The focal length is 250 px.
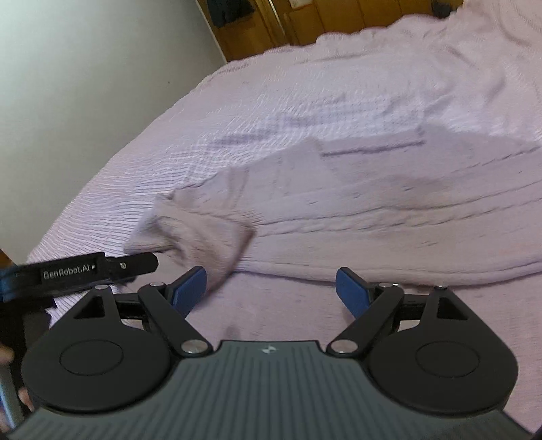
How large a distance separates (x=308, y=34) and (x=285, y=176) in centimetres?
260.7

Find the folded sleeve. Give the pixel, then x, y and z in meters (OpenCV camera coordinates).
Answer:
(204,231), at (-0.074, 0.022, 0.273)

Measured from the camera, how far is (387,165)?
25.6 centimetres

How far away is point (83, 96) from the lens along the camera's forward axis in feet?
4.246

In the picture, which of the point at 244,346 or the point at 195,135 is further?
the point at 195,135

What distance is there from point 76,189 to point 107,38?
1.275m

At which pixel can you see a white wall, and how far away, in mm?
(85, 84), 1284 mm

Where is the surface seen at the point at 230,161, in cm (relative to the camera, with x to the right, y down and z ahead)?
(-6.3, -7.7, 38.3)

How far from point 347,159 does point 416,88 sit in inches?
9.74

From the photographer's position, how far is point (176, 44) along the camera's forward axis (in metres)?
2.033

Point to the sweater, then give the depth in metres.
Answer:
(389, 209), 0.208 metres

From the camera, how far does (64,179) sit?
1.246 meters

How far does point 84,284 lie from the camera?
0.556 feet

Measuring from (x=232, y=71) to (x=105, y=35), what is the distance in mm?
1412

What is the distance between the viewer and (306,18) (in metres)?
1.993

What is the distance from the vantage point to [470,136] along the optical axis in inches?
9.16

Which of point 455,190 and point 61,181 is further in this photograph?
point 61,181

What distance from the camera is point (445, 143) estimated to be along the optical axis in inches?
9.55

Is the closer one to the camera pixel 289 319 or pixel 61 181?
pixel 289 319

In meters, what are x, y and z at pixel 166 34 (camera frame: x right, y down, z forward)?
(-1.050, -1.793, 1.900)
